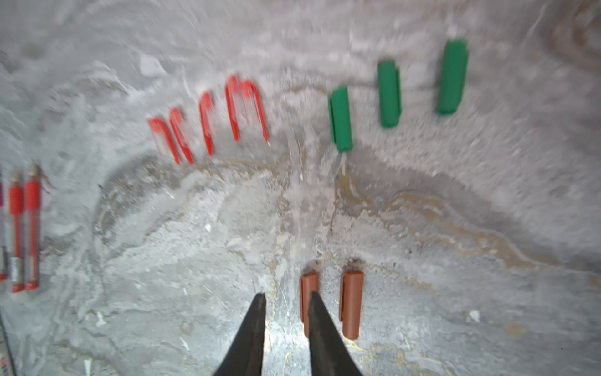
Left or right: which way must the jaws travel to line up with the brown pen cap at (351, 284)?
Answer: Right for the brown pen cap at (351, 284).
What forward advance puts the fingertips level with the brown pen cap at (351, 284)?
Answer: About 3.6 centimetres.
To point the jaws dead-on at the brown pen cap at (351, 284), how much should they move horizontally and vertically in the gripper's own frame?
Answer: The gripper should go 4.6 centimetres right and 3.3 centimetres down.
